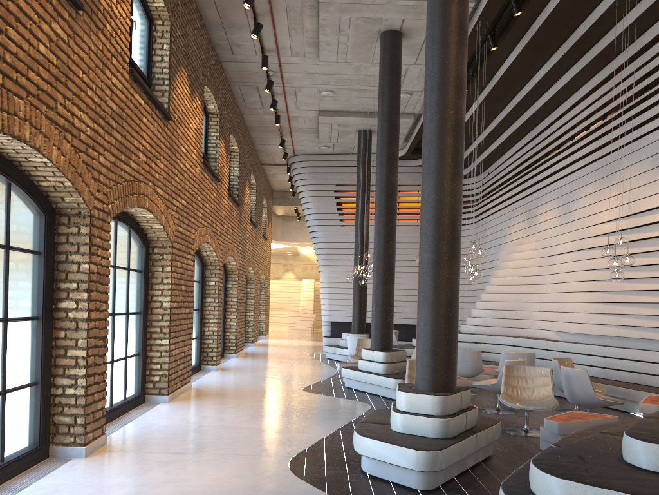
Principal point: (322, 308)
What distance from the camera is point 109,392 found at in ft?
22.2

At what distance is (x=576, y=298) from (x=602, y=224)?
143cm

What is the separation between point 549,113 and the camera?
11.4 meters

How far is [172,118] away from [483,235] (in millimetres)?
10300

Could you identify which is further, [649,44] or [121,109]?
[649,44]

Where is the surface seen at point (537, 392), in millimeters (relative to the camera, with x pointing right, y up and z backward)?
(2622, -1017, -6948)

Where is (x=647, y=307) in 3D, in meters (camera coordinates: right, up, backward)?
(4.80, 0.02, -8.40)

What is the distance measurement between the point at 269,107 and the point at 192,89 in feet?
13.6

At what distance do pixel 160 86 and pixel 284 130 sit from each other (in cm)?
822

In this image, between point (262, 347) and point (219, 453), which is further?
point (262, 347)

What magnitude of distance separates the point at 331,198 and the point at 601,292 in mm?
10174

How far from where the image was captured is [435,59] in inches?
197

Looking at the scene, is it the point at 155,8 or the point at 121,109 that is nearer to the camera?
the point at 121,109

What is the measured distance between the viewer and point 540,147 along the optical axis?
39.3 ft

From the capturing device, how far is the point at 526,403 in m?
6.73

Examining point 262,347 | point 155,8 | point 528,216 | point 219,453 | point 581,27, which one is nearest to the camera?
point 219,453

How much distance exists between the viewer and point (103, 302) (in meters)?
5.54

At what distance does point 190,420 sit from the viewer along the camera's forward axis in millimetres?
6857

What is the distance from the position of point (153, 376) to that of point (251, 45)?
6345mm

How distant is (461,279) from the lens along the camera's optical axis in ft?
55.7

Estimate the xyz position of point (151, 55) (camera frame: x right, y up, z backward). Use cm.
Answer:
(-227, 335, -752)

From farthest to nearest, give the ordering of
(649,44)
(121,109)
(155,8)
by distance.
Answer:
(649,44) > (155,8) > (121,109)

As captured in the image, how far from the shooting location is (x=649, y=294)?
831 cm
